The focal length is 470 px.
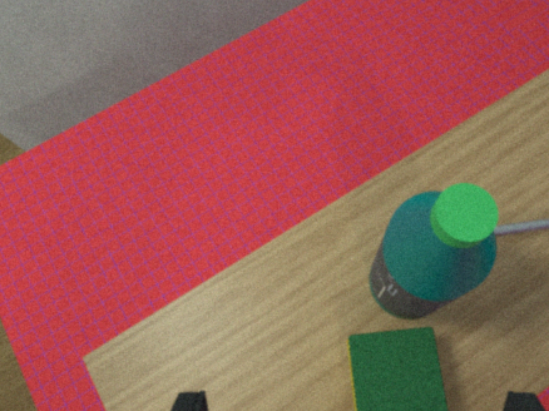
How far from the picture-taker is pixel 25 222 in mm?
450

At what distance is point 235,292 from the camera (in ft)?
1.33

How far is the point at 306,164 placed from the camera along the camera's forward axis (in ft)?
1.44

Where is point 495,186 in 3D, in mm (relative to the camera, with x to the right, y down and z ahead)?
(201, -18, 410)

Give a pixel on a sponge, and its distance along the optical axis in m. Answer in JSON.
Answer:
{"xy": [400, 406], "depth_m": 0.324}

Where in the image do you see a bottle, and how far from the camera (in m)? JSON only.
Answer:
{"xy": [435, 251], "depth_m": 0.241}

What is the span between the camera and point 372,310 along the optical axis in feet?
1.27

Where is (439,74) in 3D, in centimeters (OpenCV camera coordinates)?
(16.5, -13.1, 45.5)

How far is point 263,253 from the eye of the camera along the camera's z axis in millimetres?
414

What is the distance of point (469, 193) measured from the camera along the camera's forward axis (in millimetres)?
222

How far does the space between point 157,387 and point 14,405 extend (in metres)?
0.98

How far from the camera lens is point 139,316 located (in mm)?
409

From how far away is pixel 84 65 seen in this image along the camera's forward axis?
698 mm
